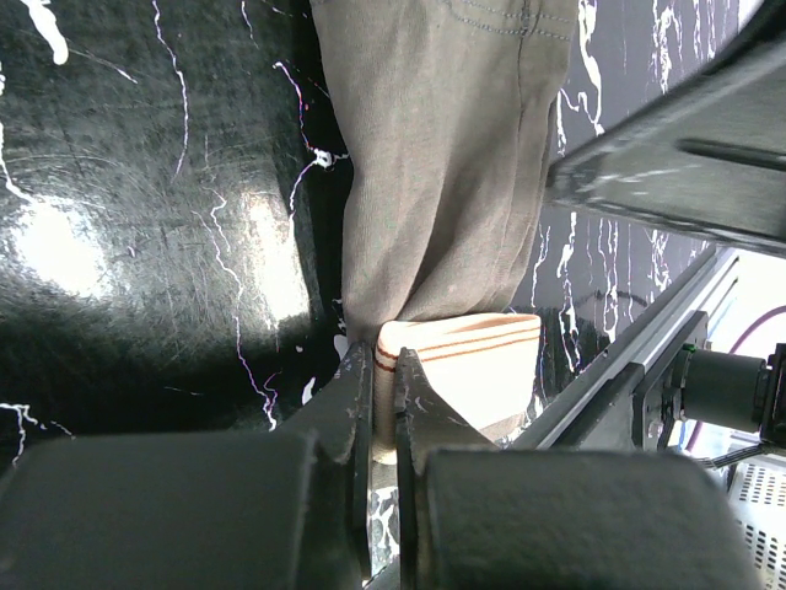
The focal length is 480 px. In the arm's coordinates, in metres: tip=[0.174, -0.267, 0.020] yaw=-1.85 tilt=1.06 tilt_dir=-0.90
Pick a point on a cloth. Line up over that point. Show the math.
Cloth: at (443, 86)
Going straight down, the gripper lands at: (357, 354)
Offset right in the picture ≈ 0.011 m
Offset up in the picture ≈ 0.083 m
Picture right, in the arm's axes = (cos(yaw), sin(yaw)) = (cos(-1.85), sin(-1.85)) = (-0.276, -0.961)
Picture up, in the arm's axes = (-sin(yaw), cos(yaw)) = (0.961, -0.276)
Move = offset right × picture right + offset up × picture up = 0.011 × (-0.276, -0.961) + 0.083 × (0.961, -0.276) = (0.077, -0.033) m
Target = tip + move = (0.174, -0.267) + (0.077, -0.033) = (0.251, -0.300) m
Length of the move = √(0.077² + (-0.033)²) = 0.084 m
Already lined up (within 0.02 m)? 0.084 ≥ 0.02, so no
